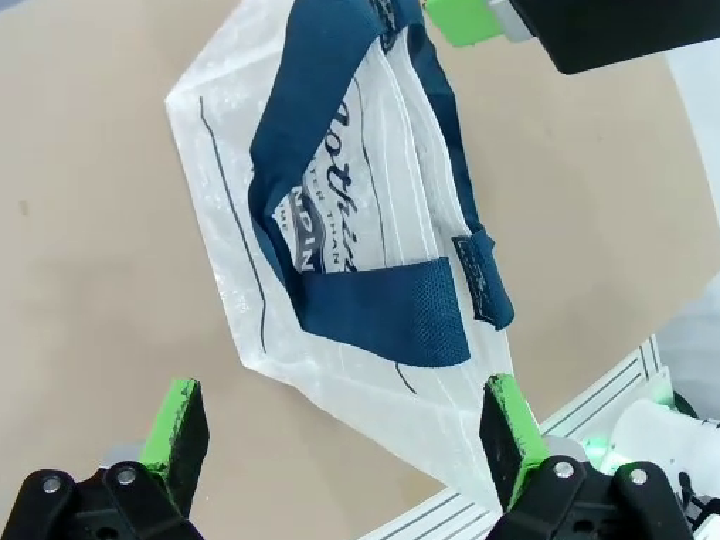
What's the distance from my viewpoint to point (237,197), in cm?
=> roughly 40.1 cm
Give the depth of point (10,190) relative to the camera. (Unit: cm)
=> roughly 35.6 cm
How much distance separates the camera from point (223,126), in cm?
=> roughly 37.2 cm
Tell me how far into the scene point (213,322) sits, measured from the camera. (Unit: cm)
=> roughly 41.8 cm
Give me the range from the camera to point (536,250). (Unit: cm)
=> roughly 53.1 cm
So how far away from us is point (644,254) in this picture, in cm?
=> roughly 59.1 cm
